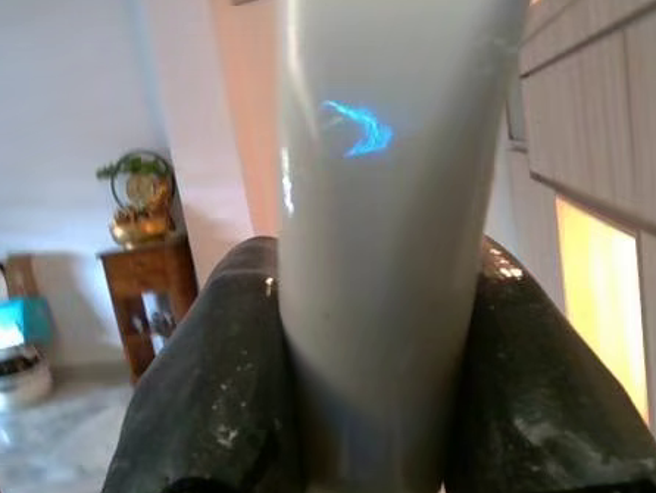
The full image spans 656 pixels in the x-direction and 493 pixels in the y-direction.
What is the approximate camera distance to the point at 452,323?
0.205 feet

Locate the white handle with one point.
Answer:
(400,206)

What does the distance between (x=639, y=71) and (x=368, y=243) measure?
1.108 m

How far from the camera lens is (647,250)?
1063 millimetres

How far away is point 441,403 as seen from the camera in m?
0.066

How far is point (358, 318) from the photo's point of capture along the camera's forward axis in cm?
6.1

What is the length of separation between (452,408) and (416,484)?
0.010 meters

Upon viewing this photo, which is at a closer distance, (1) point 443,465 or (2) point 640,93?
(1) point 443,465

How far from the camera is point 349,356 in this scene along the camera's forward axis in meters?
0.063

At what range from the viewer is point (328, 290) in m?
0.059

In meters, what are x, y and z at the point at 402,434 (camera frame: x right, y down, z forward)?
(0.008, 0.021, 0.067)

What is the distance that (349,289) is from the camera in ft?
0.194

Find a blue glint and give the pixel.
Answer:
(368, 131)

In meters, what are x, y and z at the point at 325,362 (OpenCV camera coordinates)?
(0.000, 0.012, 0.062)

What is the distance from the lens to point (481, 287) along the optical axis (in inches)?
2.62

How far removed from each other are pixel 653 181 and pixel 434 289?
1.081 m

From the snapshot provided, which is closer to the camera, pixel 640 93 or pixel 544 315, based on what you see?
pixel 544 315
